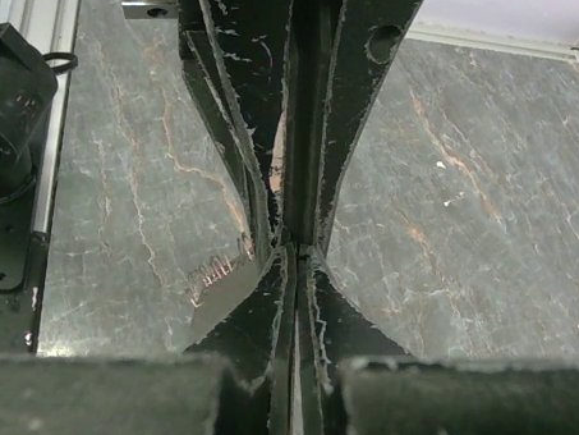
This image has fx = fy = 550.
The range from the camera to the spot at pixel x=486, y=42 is 71 centimeters.
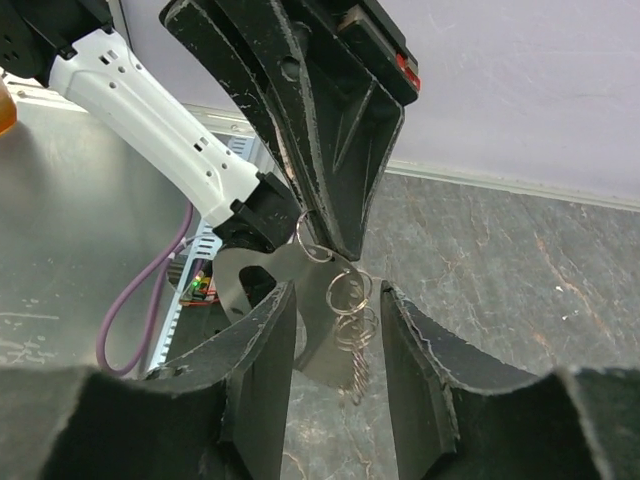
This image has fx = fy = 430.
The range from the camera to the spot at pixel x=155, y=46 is 66 centimeters.
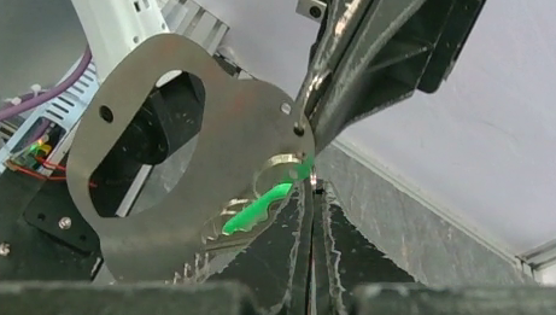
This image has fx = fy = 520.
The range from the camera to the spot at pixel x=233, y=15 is 76 centimeters.
